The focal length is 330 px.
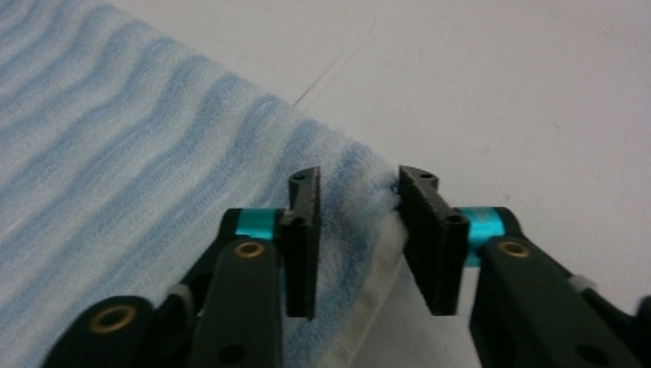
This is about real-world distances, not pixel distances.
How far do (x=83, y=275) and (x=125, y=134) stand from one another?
47mm

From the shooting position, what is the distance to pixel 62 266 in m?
0.092

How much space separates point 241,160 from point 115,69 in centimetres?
7.5

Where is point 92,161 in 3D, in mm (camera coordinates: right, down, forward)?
(-74, -7, 106)

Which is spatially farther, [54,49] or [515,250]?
[54,49]

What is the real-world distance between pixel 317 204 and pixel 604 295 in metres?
0.092

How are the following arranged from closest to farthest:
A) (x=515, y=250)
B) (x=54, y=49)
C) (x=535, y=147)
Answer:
(x=515, y=250) < (x=535, y=147) < (x=54, y=49)

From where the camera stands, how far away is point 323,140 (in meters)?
0.099

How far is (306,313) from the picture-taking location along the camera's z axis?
75 millimetres

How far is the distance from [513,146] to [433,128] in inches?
1.17

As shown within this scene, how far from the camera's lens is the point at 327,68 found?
144 mm

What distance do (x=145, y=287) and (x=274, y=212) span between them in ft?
0.143

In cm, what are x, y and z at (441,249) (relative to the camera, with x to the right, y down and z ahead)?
(2.4, 1.4, 7.0)

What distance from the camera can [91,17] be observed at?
148 mm

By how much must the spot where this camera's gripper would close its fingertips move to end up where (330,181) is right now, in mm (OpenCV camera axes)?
(-7, -7, -18)

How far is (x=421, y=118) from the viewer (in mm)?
130

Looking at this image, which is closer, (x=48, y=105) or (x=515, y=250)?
(x=515, y=250)

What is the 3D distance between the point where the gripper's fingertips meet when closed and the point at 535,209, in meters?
0.062

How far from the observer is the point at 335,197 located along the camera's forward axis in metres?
0.093

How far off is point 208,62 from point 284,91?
3.3cm

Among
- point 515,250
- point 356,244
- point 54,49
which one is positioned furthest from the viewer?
point 54,49

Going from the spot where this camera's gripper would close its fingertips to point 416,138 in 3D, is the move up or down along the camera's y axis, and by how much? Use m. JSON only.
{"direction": "up", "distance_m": 0.024}

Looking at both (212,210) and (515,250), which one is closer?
(515,250)

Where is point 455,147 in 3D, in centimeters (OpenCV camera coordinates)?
(4.8, -1.3, 12.4)

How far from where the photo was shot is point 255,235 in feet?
0.246

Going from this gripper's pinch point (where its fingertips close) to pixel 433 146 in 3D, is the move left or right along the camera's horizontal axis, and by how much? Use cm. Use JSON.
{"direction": "right", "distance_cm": 3.2}

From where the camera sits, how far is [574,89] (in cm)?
13.4
